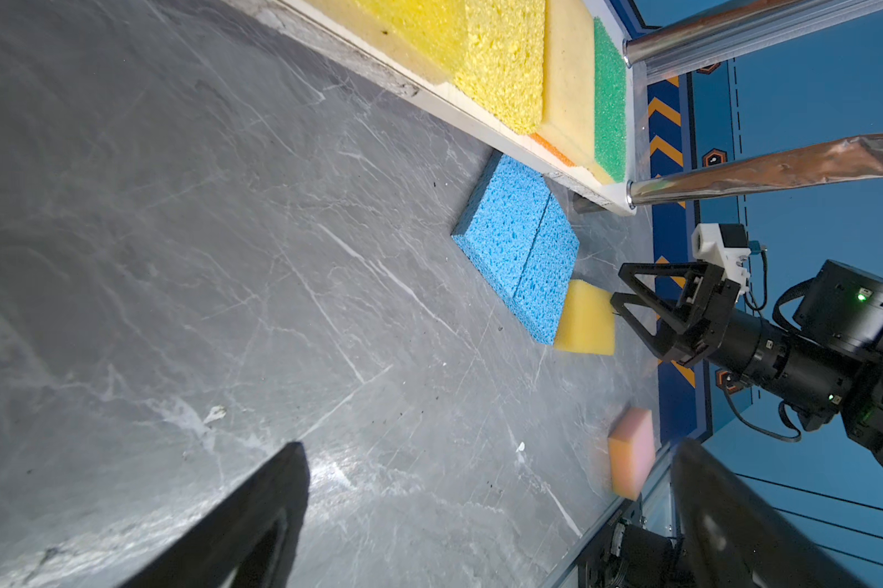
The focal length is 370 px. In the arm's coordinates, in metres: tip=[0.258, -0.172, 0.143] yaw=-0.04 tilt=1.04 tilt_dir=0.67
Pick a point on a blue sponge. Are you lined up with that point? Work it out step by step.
Blue sponge: pixel (496, 229)
Where the gripper would land, going straight down: (260, 392)
Offset right in the picture ≈ 0.157 m
Offset up in the picture ≈ 0.093 m
Picture right, in the arm's axes = (cos(yaw), sin(yaw)) = (cos(-0.04), sin(-0.04)) = (0.999, -0.040)
Picture up, in the arm's axes = (-sin(yaw), cos(yaw)) = (0.040, 0.999)
Move = offset right × picture right + offset up × picture up = 0.157 × (0.999, -0.040) + 0.093 × (0.040, 0.999) = (0.161, 0.087) m
Target = tip + move = (0.258, -0.172) + (0.161, 0.087) = (0.419, -0.085) m
Length of the move = √(0.161² + 0.087²) = 0.183 m
Lined up (within 0.02 m)? 0.183 ≥ 0.02, so no
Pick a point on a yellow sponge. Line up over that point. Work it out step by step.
Yellow sponge: pixel (584, 328)
Where the gripper would land, going straight down: (260, 392)
Offset right in the picture ≈ 0.304 m
Offset up in the picture ≈ 0.013 m
Picture right, in the arm's axes = (cos(yaw), sin(yaw)) = (cos(-0.04), sin(-0.04)) = (0.999, -0.040)
Picture up, in the arm's axes = (-sin(yaw), cos(yaw)) = (0.040, 0.999)
Move = offset right × picture right + offset up × picture up = 0.304 × (0.999, -0.040) + 0.013 × (0.040, 0.999) = (0.304, 0.001) m
Target = tip + move = (0.258, -0.172) + (0.304, 0.001) = (0.562, -0.171) m
Length of the move = √(0.304² + 0.001²) = 0.304 m
Lined up already (within 0.02 m)? 0.304 ≥ 0.02, so no
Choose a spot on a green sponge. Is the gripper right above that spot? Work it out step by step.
Green sponge: pixel (610, 71)
Where the gripper would land, going straight down: (260, 392)
Offset right in the picture ≈ 0.229 m
Offset up in the picture ≈ 0.226 m
Picture right, in the arm's axes = (cos(yaw), sin(yaw)) = (cos(-0.04), sin(-0.04)) = (0.999, -0.040)
Picture up, in the arm's axes = (-sin(yaw), cos(yaw)) = (0.040, 0.999)
Move = offset right × picture right + offset up × picture up = 0.229 × (0.999, -0.040) + 0.226 × (0.040, 0.999) = (0.238, 0.217) m
Target = tip + move = (0.258, -0.172) + (0.238, 0.217) = (0.496, 0.045) m
Length of the move = √(0.238² + 0.217²) = 0.322 m
Lined up (within 0.02 m)? 0.322 ≥ 0.02, so no
